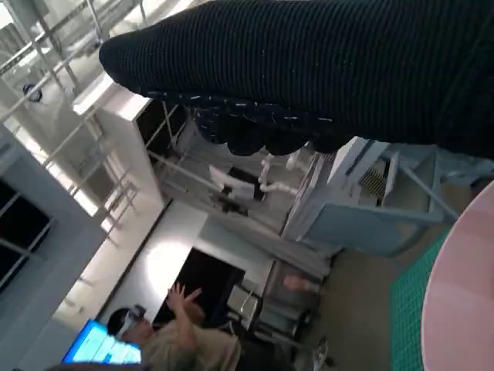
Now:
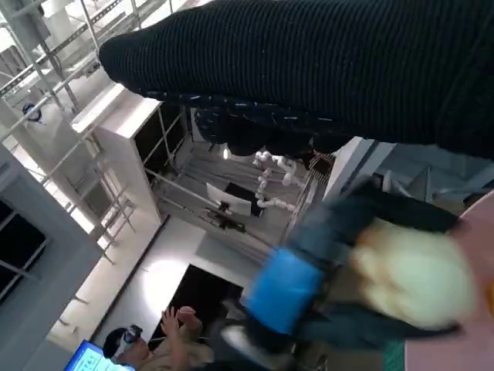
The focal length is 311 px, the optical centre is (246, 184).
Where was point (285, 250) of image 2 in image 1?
moved
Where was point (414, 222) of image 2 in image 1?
moved
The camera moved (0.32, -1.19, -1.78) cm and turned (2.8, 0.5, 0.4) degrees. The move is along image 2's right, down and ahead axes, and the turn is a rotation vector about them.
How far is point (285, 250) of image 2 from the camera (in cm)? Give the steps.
Same point in image 1: it moved, so can't triangulate
Depth by eye ≈ 16.7 cm
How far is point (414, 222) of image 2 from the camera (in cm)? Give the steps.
Same point in image 1: it moved, so can't triangulate
Depth by eye ≈ 15.9 cm
